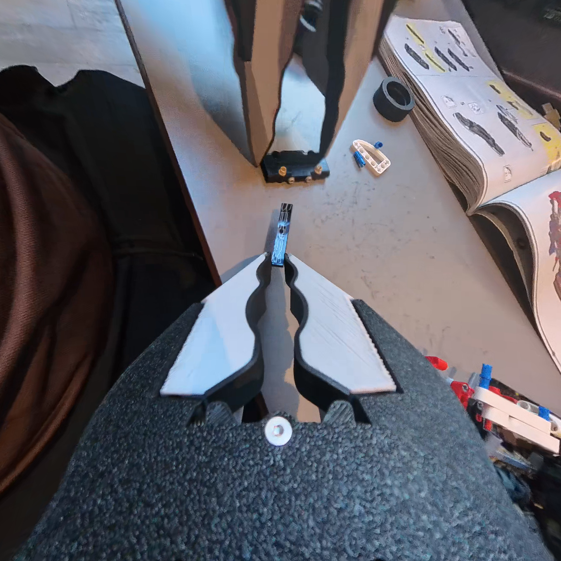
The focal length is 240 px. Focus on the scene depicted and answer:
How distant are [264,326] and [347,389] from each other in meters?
0.10

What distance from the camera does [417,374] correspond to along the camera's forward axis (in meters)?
0.07

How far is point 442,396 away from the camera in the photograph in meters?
0.06

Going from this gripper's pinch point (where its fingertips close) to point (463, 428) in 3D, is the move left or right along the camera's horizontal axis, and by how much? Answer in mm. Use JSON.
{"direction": "right", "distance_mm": 44}

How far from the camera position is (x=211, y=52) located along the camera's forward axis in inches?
7.86

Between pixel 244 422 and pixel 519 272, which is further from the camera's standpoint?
pixel 519 272

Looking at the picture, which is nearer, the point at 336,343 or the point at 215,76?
the point at 336,343

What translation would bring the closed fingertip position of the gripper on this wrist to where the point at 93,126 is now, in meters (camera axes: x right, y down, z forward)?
(-0.189, -0.142, 0.085)

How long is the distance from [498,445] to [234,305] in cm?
18.5

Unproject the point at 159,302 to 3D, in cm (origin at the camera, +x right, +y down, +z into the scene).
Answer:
(-11.5, 2.1, 22.5)

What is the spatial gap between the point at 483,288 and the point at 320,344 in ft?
0.80

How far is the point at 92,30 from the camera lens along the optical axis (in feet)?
3.02

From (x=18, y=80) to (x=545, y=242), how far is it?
0.53 meters

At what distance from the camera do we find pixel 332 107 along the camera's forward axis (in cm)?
17.3

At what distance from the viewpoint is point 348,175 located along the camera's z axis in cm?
21.5

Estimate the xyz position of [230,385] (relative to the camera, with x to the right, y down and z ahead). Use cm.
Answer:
(-1.4, 2.9, 6.5)

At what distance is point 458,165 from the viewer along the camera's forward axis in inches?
9.54

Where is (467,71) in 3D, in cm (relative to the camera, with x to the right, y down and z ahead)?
(23.9, -26.8, 30.1)

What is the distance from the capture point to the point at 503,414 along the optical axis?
145 mm

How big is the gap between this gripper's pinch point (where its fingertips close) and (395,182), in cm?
16.1

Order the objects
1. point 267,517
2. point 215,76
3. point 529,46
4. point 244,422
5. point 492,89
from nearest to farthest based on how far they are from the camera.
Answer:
point 267,517, point 244,422, point 215,76, point 492,89, point 529,46

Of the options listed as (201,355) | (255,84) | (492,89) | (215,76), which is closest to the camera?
(201,355)

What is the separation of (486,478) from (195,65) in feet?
0.92

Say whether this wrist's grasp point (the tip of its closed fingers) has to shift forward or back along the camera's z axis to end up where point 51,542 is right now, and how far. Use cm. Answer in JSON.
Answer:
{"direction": "back", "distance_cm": 11.3}

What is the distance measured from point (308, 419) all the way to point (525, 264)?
0.26 m

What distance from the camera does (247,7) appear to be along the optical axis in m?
0.11

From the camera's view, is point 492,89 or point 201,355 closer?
point 201,355
